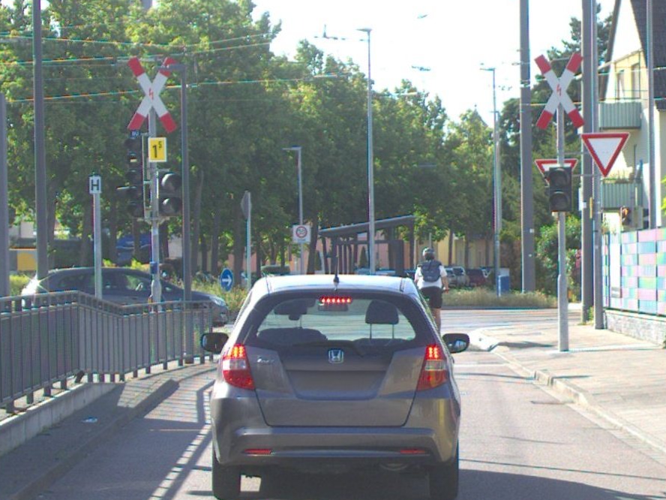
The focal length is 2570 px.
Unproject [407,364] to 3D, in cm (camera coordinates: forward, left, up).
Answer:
(1633, -47, -72)

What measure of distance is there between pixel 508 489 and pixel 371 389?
90.1 inches

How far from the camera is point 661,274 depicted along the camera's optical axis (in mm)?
45304

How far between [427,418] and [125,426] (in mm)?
7402

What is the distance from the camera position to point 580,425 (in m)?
25.4

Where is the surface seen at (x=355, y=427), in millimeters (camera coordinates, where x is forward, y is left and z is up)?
(16313, -147, -1121)

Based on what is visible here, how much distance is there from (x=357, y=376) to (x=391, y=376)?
0.22 meters

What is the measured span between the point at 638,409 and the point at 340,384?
11620 mm

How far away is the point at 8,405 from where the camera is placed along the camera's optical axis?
1978cm

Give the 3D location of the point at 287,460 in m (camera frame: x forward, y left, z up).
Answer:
(16.24, 0.29, -1.32)

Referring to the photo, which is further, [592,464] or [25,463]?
[592,464]

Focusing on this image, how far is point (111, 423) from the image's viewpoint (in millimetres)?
23313

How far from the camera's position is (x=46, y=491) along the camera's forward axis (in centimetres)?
1706

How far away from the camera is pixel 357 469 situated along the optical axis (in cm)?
1639

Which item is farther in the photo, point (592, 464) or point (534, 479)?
point (592, 464)

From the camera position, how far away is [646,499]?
57.9 ft

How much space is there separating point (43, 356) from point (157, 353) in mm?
11993

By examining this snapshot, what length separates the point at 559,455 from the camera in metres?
21.5

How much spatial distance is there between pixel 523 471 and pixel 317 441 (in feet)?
13.0

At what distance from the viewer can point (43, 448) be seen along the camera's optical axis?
2025cm
